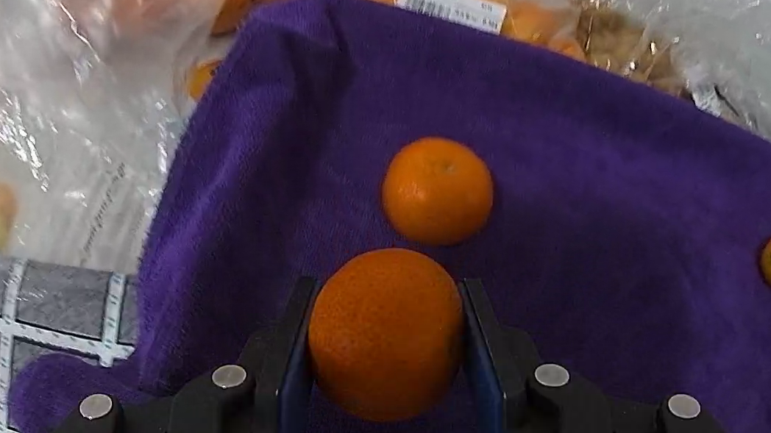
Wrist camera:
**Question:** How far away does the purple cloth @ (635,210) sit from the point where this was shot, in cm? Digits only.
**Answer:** 19.7

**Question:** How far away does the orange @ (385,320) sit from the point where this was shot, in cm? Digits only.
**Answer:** 8.8

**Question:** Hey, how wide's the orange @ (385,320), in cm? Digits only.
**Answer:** 3.3

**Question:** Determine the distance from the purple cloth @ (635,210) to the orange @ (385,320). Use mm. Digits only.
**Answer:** 163

